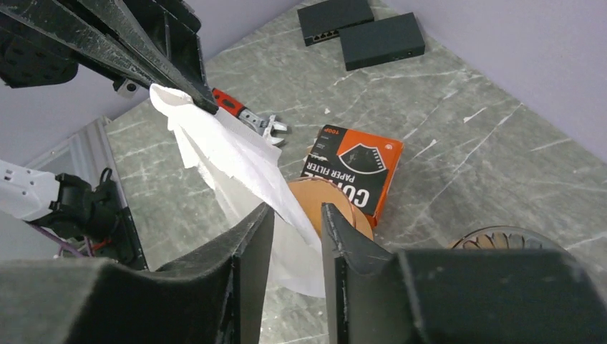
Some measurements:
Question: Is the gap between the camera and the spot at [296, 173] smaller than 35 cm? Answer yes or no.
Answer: no

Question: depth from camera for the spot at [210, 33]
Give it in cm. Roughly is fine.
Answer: approximately 73 cm

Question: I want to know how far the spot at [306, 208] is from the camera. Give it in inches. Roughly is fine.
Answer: approximately 13 in

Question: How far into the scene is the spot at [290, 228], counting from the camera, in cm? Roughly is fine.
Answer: approximately 15 cm

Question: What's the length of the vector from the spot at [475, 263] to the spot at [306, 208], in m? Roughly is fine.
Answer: approximately 0.30 m

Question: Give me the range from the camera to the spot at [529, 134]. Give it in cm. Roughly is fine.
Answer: approximately 51 cm

